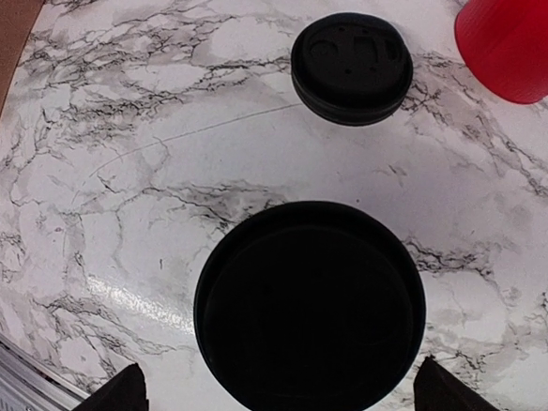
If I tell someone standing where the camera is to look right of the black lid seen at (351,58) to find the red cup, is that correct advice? yes
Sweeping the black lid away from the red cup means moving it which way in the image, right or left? left
